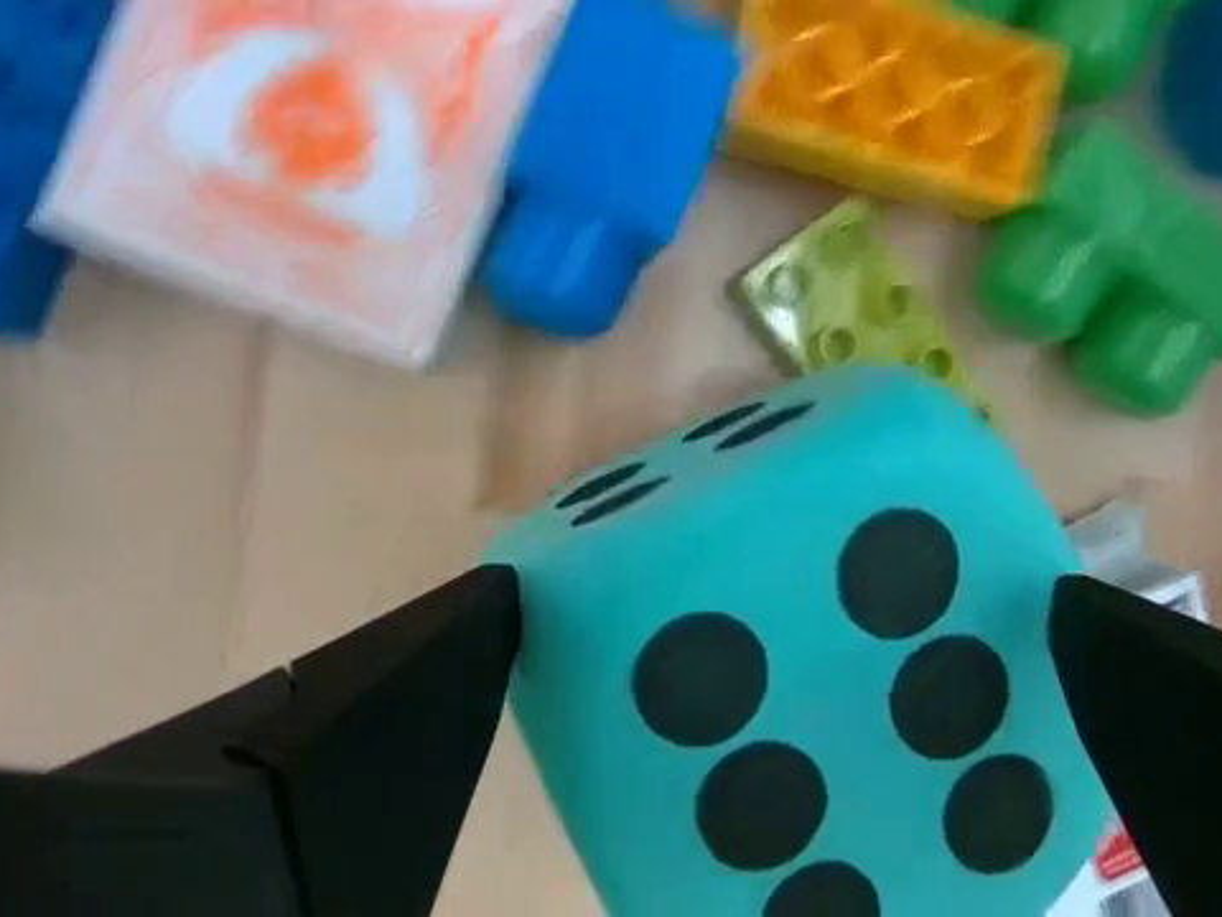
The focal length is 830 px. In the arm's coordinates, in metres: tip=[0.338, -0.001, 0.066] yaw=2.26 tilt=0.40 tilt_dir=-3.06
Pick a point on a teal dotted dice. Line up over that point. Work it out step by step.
Teal dotted dice: pixel (810, 638)
Going straight down, the gripper lands at: (789, 604)
Error right in the picture ≈ 0.000 m
Error up in the picture ≈ -0.003 m
Picture right, in the arm's axes = (cos(yaw), sin(yaw)) = (cos(2.26), sin(2.26)) = (-0.636, 0.772)
Picture up, in the arm's axes = (-sin(yaw), cos(yaw)) = (-0.772, -0.636)
Move = error right × picture right + error up × picture up = 0.000 × (-0.636, 0.772) + (-0.003) × (-0.772, -0.636) = (0.002, 0.002) m
Goal = tip + move = (0.338, -0.001) + (0.002, 0.002) = (0.340, 0.001) m
Length of the move = √(0.002² + 0.002²) = 0.003 m
Lined up already (within 0.02 m)? 0.003 < 0.02, so yes
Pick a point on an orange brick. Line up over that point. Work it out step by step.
Orange brick: pixel (897, 103)
Going straight down, the gripper lands at: (789, 604)
Error right in the picture ≈ 0.039 m
Error up in the picture ≈ 0.088 m
Picture right, in the arm's axes = (cos(yaw), sin(yaw)) = (cos(2.26), sin(2.26)) = (-0.636, 0.772)
Picture up, in the arm's axes = (-sin(yaw), cos(yaw)) = (-0.772, -0.636)
Move = error right × picture right + error up × picture up = 0.039 × (-0.636, 0.772) + 0.088 × (-0.772, -0.636) = (-0.093, -0.026) m
Goal = tip + move = (0.338, -0.001) + (-0.093, -0.026) = (0.245, -0.027) m
Length of the move = √((-0.093)² + (-0.026)²) = 0.097 m
Lined up already (within 0.02 m)? 0.097 ≥ 0.02, so no
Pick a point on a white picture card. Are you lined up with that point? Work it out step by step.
White picture card: pixel (314, 141)
Going straight down, the gripper lands at: (789, 604)
Error right in the picture ≈ -0.069 m
Error up in the picture ≈ 0.072 m
Picture right, in the arm's axes = (cos(yaw), sin(yaw)) = (cos(2.26), sin(2.26)) = (-0.636, 0.772)
Picture up, in the arm's axes = (-sin(yaw), cos(yaw)) = (-0.772, -0.636)
Move = error right × picture right + error up × picture up = -0.069 × (-0.636, 0.772) + 0.072 × (-0.772, -0.636) = (-0.012, -0.099) m
Goal = tip + move = (0.338, -0.001) + (-0.012, -0.099) = (0.326, -0.100) m
Length of the move = √((-0.012)² + (-0.099)²) = 0.100 m
Lined up (within 0.02 m)? 0.100 ≥ 0.02, so no
